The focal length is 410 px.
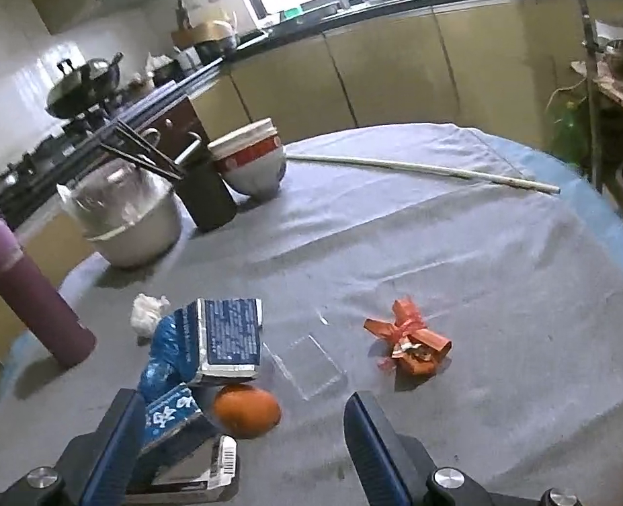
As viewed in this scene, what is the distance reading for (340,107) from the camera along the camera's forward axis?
1.566 metres

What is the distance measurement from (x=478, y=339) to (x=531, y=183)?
0.810ft

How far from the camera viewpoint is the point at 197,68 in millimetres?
1740

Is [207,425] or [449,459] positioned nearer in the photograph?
[449,459]

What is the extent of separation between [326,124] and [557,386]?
1.500 m

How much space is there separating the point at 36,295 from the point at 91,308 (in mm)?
157

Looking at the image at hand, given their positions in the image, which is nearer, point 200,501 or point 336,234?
point 200,501

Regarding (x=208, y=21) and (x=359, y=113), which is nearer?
(x=359, y=113)

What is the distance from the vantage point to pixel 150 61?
5.613 ft

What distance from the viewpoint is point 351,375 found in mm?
333

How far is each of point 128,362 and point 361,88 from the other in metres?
1.374

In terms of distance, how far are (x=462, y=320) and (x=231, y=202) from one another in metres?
0.424

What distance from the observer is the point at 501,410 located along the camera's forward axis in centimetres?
26.1

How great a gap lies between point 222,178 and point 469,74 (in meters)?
1.177

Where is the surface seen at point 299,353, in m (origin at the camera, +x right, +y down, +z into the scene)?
(-0.010, 0.092, 0.372)

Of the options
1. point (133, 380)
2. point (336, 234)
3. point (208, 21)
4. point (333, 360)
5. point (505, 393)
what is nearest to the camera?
point (505, 393)

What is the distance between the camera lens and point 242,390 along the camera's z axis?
315mm

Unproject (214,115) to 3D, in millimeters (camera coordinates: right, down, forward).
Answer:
(-345, -516, 1443)

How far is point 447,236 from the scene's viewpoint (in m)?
0.440

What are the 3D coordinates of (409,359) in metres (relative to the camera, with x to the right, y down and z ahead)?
(0.077, 0.080, 0.306)

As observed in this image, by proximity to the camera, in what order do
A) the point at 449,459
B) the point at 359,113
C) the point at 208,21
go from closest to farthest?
the point at 449,459 → the point at 359,113 → the point at 208,21

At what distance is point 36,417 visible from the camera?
0.399 metres

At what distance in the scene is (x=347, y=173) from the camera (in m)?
0.645
